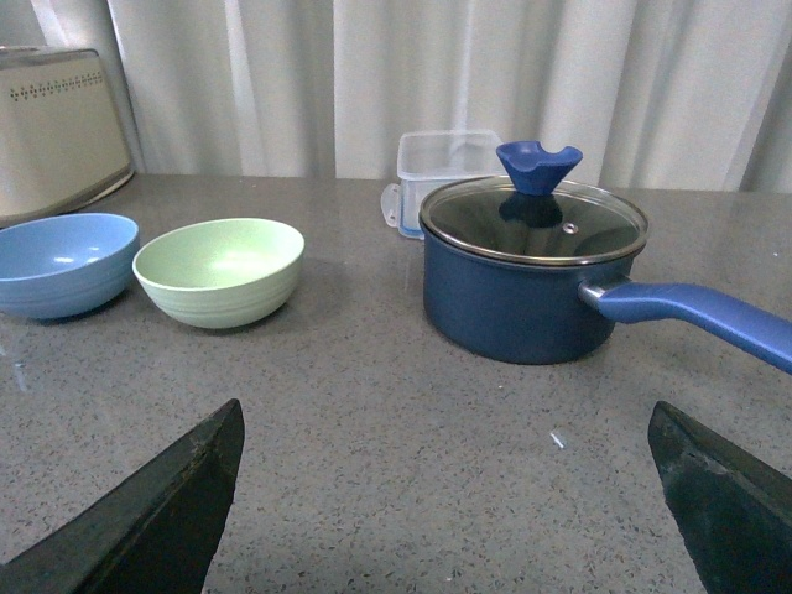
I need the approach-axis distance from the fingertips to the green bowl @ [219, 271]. 13 in
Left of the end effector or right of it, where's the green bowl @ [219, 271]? Left
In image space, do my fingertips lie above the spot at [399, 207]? No
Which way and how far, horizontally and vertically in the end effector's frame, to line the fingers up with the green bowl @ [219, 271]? Left by 7 in / down by 5 in
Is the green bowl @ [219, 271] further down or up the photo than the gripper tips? Up
